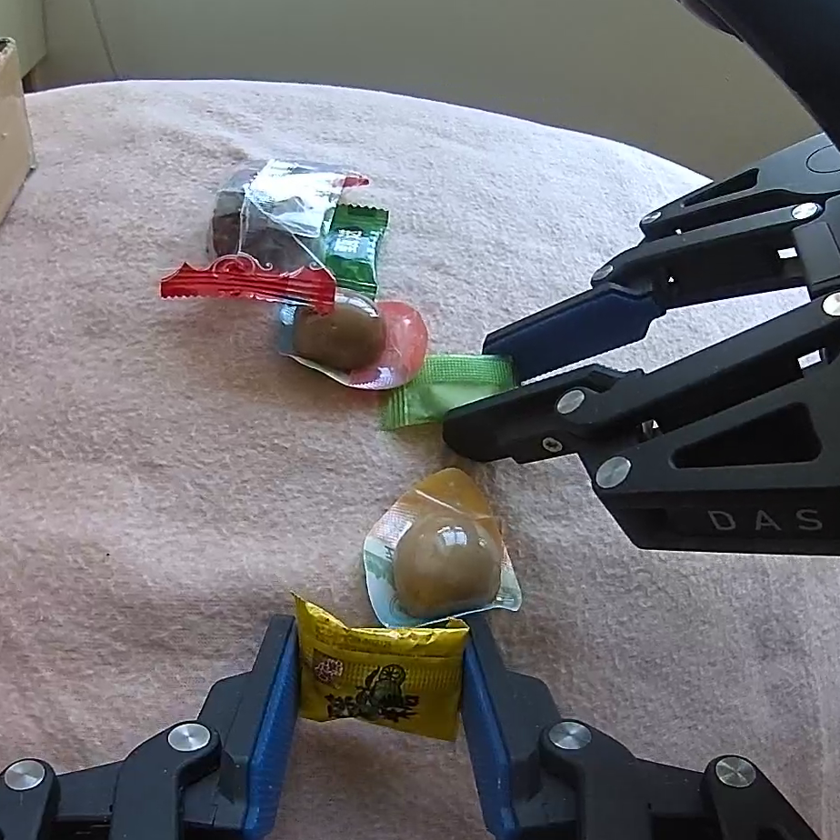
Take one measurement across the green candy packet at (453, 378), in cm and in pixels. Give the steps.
Physical span ≈ 4.0 cm
Opposite edges: (380, 412), (502, 357)
Span in the image = √((502 − 380)² + (412 − 357)²) = 134 px
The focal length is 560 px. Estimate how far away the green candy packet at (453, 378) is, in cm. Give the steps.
Depth = focal length × physical span / span in the image = 560 × 4.0 / 134 = 16.7 cm
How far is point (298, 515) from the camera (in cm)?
13.8
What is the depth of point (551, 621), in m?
0.137
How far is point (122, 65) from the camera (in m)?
0.477
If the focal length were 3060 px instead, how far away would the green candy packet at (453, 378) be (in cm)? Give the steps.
Depth = focal length × physical span / span in the image = 3060 × 4.0 / 134 = 91.3 cm
